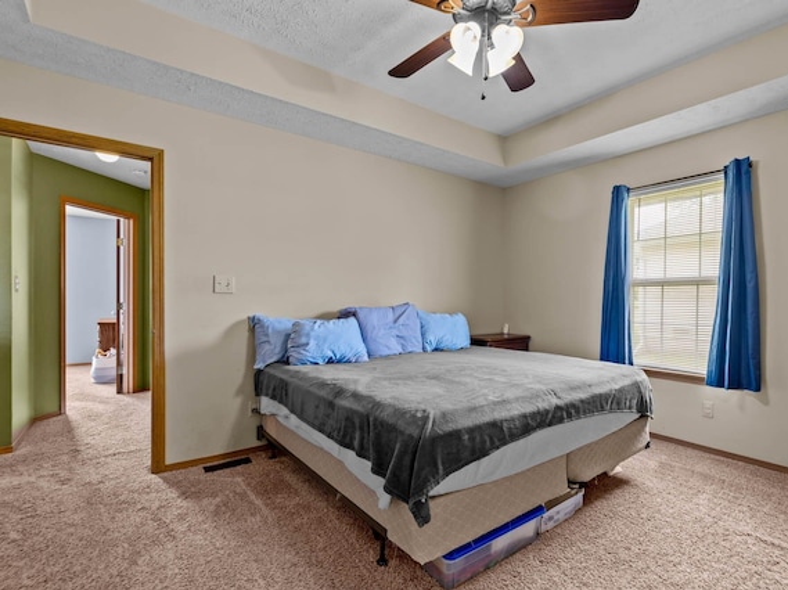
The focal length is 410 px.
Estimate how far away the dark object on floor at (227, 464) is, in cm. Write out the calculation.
Edge pixels: (202, 470), (251, 459)
True size ≈ 33.3 cm
Size in the image = √((251 − 202)² + (470 − 459)²) = 50 px
Distance from the camera = focal length × true size / size in the image = 410 × 33.3 / 50 = 273.1 cm
